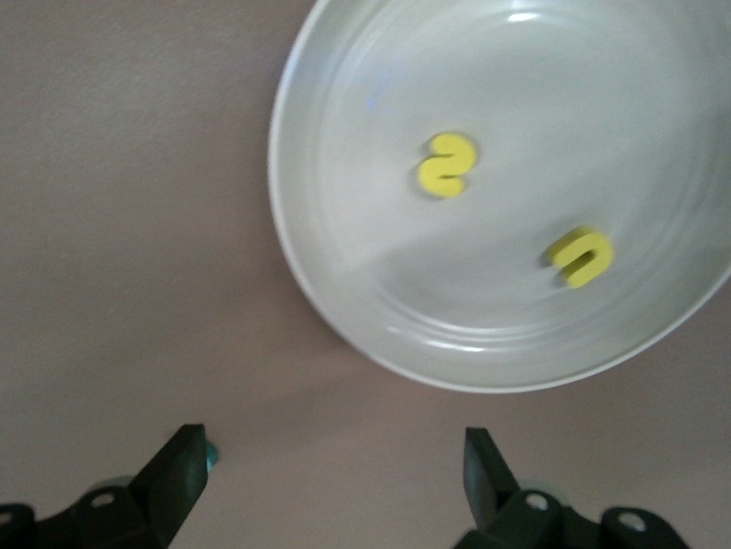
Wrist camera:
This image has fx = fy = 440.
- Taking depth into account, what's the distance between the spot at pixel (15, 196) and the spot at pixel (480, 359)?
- ~23.0 cm.
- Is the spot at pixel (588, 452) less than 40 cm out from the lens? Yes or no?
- Yes.
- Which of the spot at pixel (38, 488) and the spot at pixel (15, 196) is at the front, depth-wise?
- The spot at pixel (15, 196).
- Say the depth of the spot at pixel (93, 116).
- ~18.5 cm.
